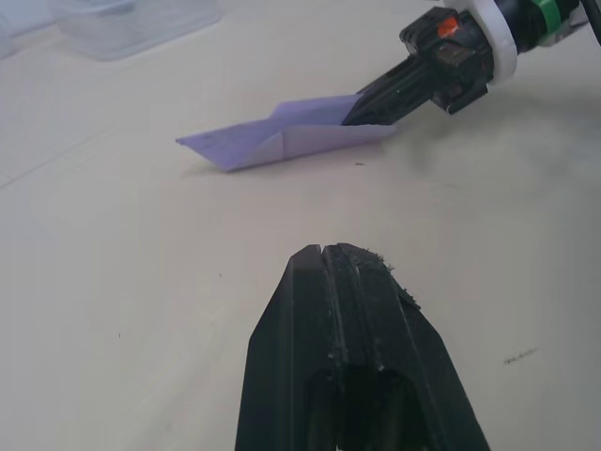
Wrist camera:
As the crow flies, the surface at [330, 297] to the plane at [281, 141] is 20 cm.
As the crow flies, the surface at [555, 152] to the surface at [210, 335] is 25 cm.
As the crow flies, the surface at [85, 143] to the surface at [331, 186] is 23 cm.
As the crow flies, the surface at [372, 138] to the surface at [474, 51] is 8 cm.
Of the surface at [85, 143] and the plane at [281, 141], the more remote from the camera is the surface at [85, 143].
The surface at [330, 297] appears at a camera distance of 7 cm.
